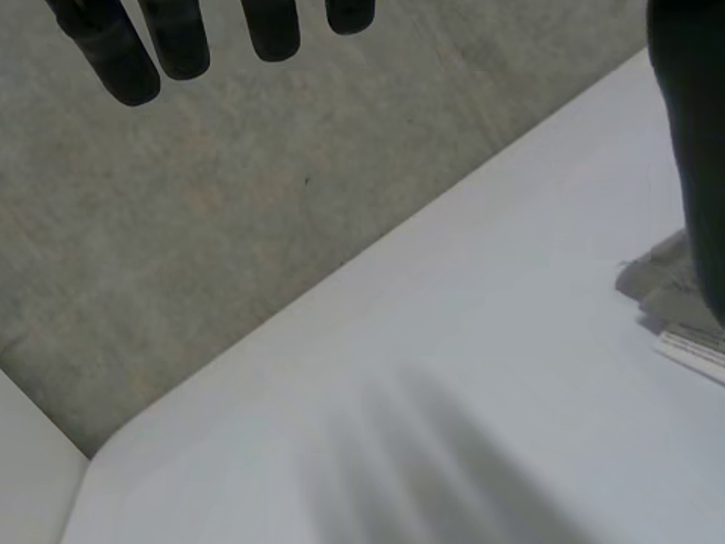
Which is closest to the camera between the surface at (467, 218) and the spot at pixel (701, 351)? the spot at pixel (701, 351)
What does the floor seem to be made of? The floor looks like it's made of grey concrete.
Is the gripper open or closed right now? It looks open, with a wide gap between the dark fingers at the top left and the dark part at the right.
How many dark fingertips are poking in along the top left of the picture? There are four dark fingertips there.
